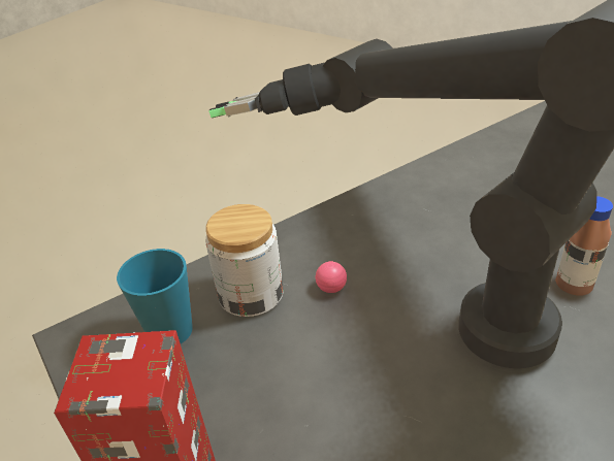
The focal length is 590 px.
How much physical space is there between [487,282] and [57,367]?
499mm

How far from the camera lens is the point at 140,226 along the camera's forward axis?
6.829ft

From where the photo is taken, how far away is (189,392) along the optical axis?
48.8 cm

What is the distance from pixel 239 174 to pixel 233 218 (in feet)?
5.351

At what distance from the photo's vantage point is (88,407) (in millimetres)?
406

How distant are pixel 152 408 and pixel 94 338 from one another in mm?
86

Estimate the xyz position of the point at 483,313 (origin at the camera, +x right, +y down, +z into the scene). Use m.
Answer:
(0.198, 0.092, 0.658)

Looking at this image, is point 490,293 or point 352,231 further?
point 352,231

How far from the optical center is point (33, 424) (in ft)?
4.831

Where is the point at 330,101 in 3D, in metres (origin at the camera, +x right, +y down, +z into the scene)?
(0.036, -0.194, 0.888)

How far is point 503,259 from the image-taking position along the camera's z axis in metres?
0.570

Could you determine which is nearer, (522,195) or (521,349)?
(522,195)

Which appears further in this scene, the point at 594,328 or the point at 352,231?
the point at 352,231

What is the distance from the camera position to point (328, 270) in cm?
72.9

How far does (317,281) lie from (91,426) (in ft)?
1.211

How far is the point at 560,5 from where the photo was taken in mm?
2572

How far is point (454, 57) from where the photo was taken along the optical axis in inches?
23.61

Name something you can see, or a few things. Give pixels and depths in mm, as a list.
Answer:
- bottle (585,252): 679 mm
- ball (330,276): 727 mm
- jar (245,259): 665 mm
- cup (161,303): 643 mm
